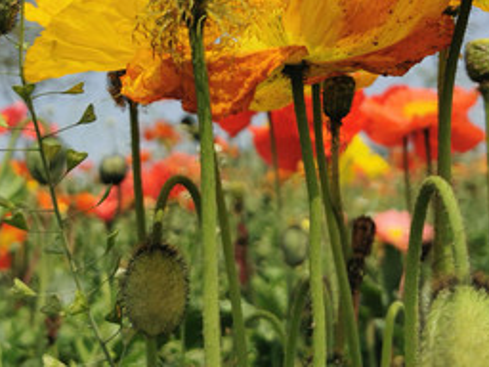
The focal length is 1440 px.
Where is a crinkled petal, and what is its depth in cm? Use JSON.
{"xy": [373, 2], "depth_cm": 33.4}
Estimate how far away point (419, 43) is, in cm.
33.8
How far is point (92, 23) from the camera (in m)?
0.340
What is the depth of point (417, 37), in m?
0.337
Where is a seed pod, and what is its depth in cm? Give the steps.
Position in the image: (155, 289)
Endpoints: (153, 335), (157, 243)
Span in the image = √((157 − 153)² + (335 − 243)²) = 92 px
True span ≈ 2.2 cm
Depth = focal length × true span / span in the image = 1440 × 2.2 / 92 = 34.4 cm
